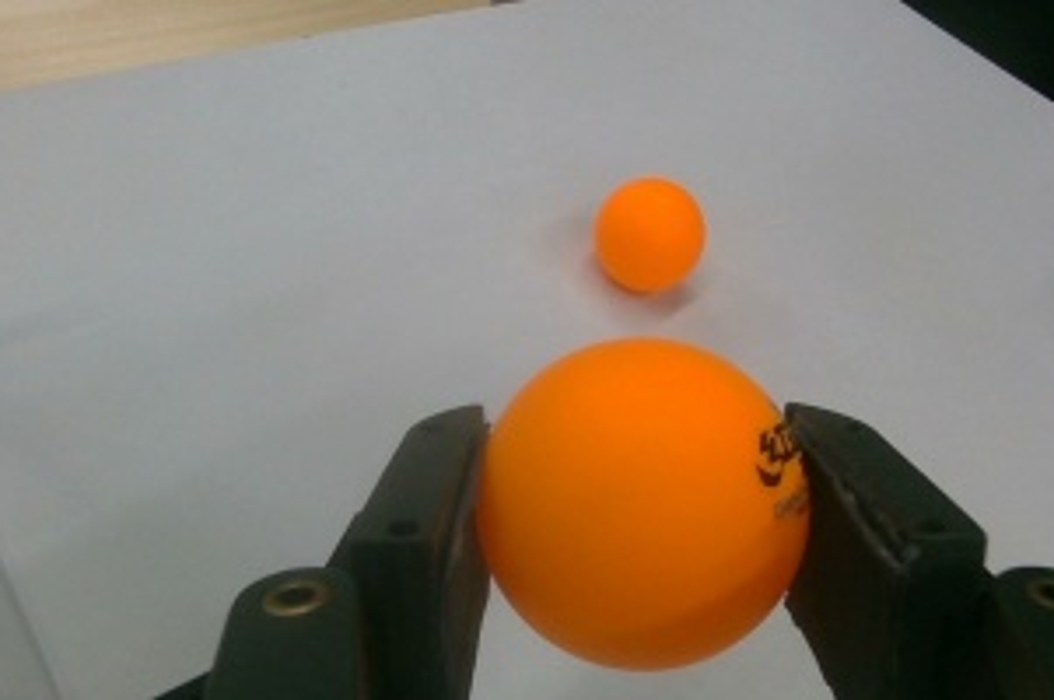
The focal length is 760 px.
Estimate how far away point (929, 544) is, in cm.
6.4
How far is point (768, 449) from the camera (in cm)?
7.2
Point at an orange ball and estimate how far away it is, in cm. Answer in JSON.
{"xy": [649, 218], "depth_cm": 26.0}
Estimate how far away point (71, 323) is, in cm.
22.1
